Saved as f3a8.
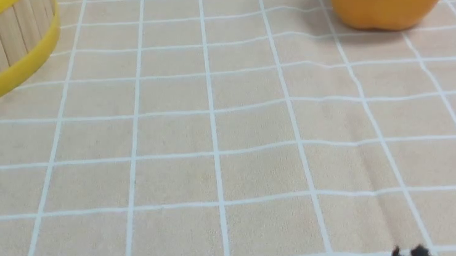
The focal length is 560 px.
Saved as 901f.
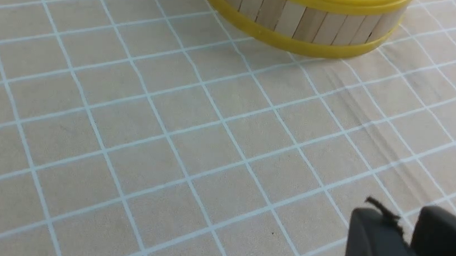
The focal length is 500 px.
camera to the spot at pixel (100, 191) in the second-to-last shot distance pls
30.1 centimeters.

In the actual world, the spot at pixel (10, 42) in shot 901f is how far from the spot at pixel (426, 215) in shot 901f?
35.9 centimeters.

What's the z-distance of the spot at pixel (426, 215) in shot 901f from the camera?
11.3 centimeters.

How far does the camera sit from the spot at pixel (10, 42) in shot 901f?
38.9 centimeters.

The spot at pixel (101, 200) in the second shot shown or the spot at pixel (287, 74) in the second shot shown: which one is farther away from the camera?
The spot at pixel (287, 74) in the second shot shown.

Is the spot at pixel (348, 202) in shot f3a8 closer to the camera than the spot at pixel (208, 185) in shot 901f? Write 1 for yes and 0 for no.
1

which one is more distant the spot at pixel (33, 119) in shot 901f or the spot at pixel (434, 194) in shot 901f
The spot at pixel (434, 194) in shot 901f.

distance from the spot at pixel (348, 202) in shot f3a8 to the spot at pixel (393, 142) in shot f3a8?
5.6 centimeters.

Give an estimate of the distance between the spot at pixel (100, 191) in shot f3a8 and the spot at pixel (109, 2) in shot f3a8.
22.1 centimeters.

